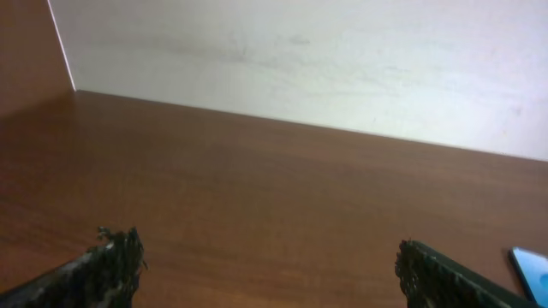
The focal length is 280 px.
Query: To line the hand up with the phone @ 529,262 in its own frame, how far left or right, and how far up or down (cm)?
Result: It's 30.2cm right and 18.5cm down in the gripper's frame.
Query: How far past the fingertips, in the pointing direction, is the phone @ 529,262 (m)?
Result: 0.167m forward.
